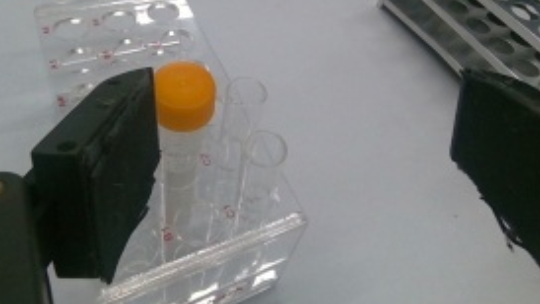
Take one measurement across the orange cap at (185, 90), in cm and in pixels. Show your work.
Physical span ≈ 2.2 cm
Opposite edges: (185, 62), (185, 131)
Span in the image = 131 - 62 = 69 px
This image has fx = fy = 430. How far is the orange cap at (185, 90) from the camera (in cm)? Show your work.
Depth = focal length × physical span / span in the image = 430 × 2.2 / 69 = 13.7 cm
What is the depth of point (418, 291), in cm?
22.3
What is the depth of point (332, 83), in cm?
31.7
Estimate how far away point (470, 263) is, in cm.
23.7
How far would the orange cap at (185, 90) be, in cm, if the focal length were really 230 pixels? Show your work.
Depth = focal length × physical span / span in the image = 230 × 2.2 / 69 = 7.3 cm
